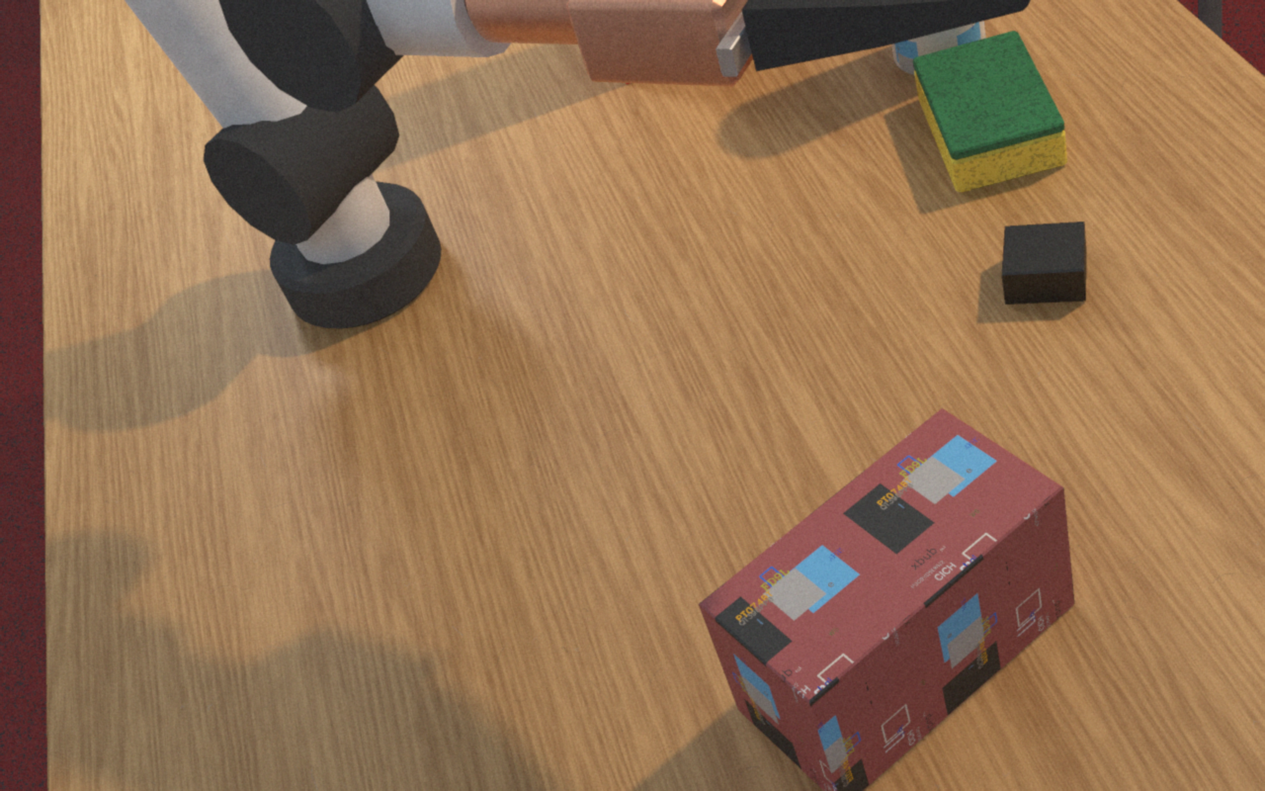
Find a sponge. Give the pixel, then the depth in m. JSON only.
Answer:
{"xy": [989, 112], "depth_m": 0.824}

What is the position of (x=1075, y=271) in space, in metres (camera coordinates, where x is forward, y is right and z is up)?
(0.741, 0.208, 0.058)

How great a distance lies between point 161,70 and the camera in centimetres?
114.1

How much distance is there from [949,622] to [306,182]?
16.13 inches

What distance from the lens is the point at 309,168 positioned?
2.652 ft

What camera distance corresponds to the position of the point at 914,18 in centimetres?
51.8

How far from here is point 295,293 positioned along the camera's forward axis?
869mm

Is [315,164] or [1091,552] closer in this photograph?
[1091,552]

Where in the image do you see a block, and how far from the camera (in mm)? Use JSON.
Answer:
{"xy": [1045, 263], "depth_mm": 748}

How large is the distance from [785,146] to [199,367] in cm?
35.5

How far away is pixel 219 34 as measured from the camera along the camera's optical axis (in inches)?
30.87

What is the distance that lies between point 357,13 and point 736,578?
0.860ft

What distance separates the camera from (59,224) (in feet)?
3.389

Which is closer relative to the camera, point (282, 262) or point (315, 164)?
point (315, 164)

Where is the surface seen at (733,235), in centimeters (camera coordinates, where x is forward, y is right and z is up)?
(85.3, 5.5, 8.6)

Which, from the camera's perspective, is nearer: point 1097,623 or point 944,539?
point 944,539

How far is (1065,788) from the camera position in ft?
1.928

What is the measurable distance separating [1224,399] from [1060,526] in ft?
0.464

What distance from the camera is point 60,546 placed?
81.9 centimetres
